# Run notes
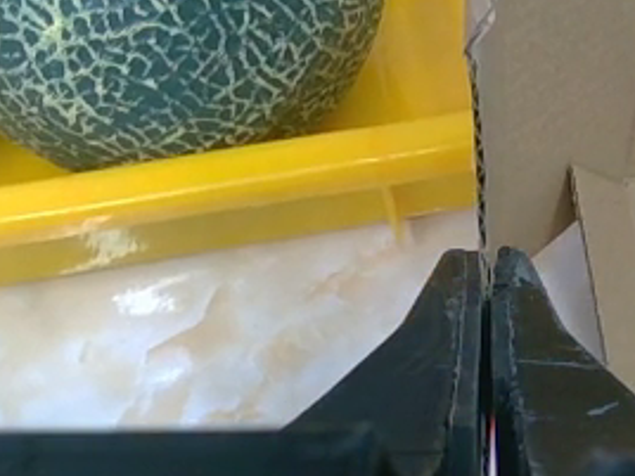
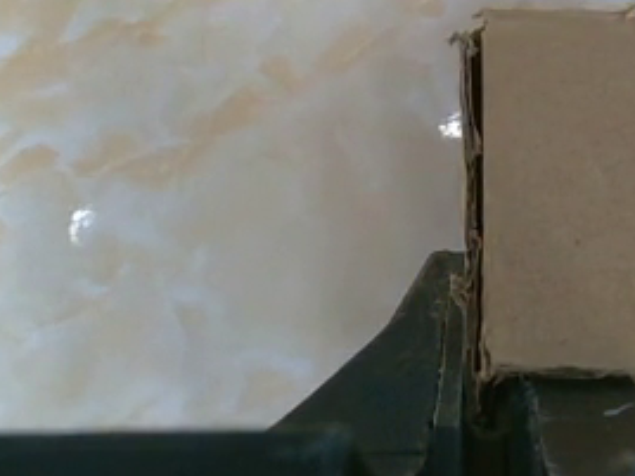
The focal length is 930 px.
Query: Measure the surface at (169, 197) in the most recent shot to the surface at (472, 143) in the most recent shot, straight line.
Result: As the crow flies, the surface at (169, 197) in the most recent shot to the surface at (472, 143) in the most recent shot is 14.0 centimetres.
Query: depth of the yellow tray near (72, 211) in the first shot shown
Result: Measured from the camera, the yellow tray near (72, 211) in the first shot shown is 23.1 centimetres away.
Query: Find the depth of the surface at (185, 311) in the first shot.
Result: From where the picture was taken, the surface at (185, 311) in the first shot is about 28.2 centimetres away.
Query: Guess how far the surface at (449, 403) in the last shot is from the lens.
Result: Looking through the camera, the surface at (449, 403) in the last shot is about 8.6 centimetres away.
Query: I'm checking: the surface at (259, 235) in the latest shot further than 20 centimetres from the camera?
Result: Yes.
